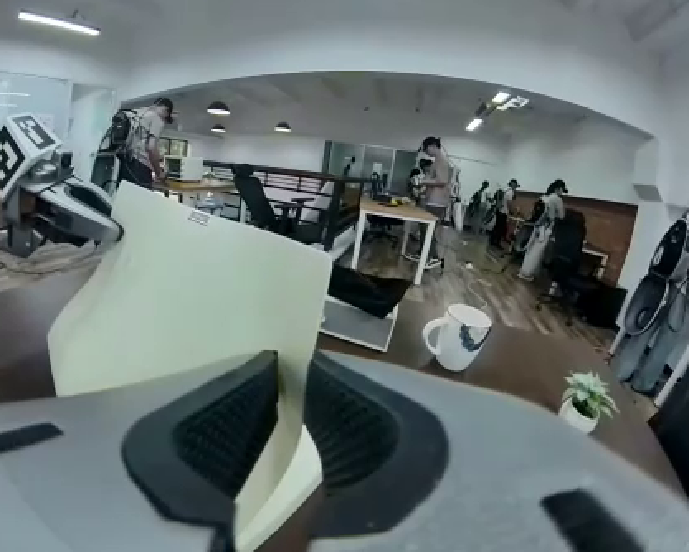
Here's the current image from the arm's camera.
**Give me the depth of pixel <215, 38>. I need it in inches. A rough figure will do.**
81 inches.

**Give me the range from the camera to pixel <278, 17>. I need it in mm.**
It's 1850 millimeters away.

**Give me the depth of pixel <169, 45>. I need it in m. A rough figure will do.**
Roughly 2.14 meters.

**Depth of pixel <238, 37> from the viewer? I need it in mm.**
Pixel <238, 37> sits about 2012 millimeters away.

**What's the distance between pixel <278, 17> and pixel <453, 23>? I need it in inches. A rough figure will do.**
Straight line: 76 inches.

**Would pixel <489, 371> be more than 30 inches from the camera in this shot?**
No

